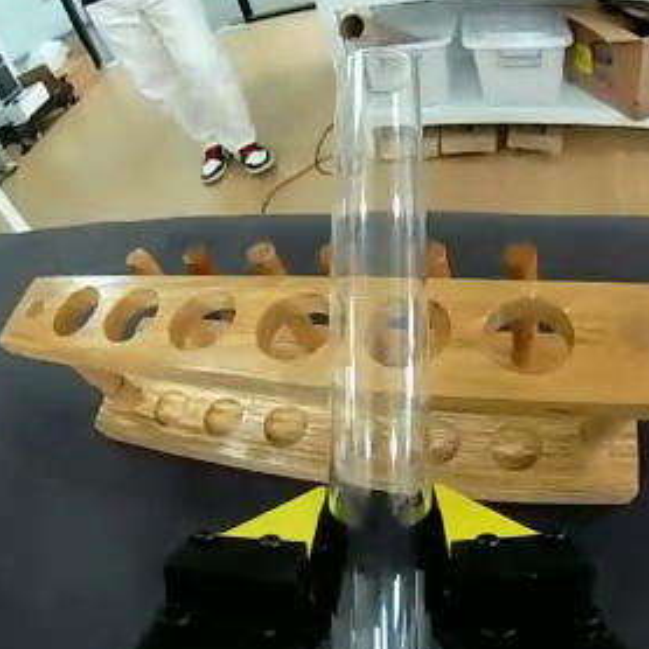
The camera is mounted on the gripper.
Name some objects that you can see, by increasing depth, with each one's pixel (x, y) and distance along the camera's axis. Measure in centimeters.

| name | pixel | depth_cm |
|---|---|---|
| white plastic storage bin | [519, 52] | 119.8 |
| white plastic storage bin | [433, 26] | 132.3 |

